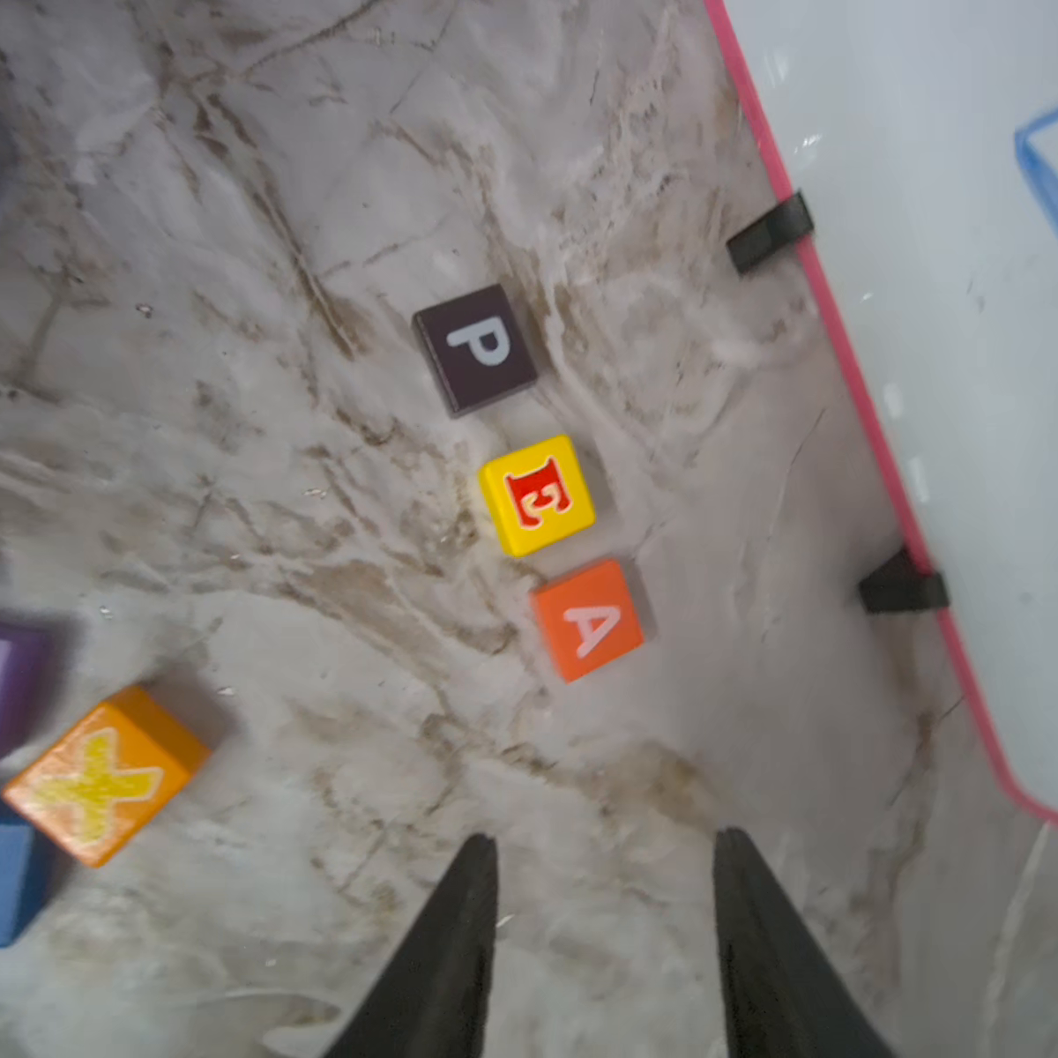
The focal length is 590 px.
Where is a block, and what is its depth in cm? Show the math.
Position in the image: (129, 755)
Opposite edges: (67, 733), (150, 819)
Span in pixels = sqrt((150 - 67)^2 + (819 - 733)^2) = 120 px
Real span ≈ 2.8 cm
Distance from the camera = focal length * real span / span in pixels = 590 * 2.8 / 120 = 13.8 cm
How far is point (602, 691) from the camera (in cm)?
21.2
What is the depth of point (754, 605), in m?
0.23
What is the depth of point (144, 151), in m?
0.17
